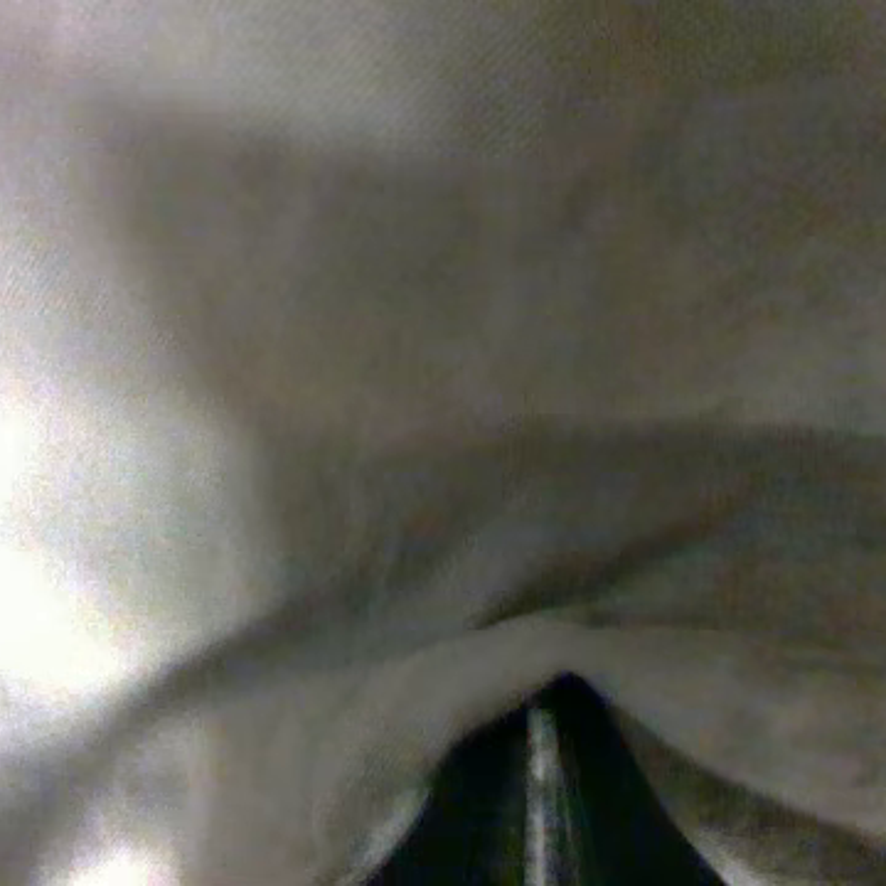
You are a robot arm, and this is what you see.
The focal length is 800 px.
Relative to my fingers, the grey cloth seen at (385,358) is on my left.
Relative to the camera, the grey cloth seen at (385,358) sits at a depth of 119 millimeters.
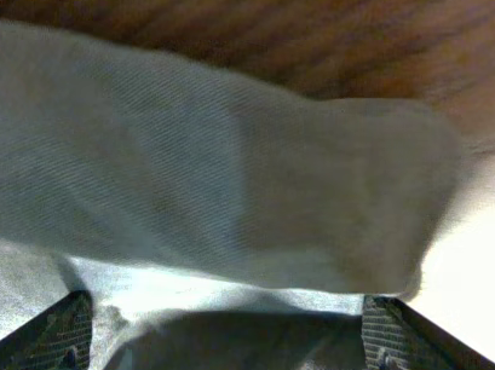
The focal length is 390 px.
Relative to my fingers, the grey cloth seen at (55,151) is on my left.
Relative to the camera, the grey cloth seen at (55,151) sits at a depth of 71 millimeters.
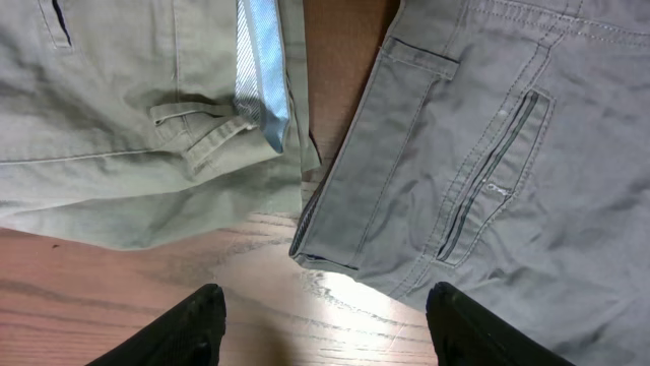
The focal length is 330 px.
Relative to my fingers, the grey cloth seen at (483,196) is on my right.
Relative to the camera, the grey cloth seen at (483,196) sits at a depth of 240 millimeters.
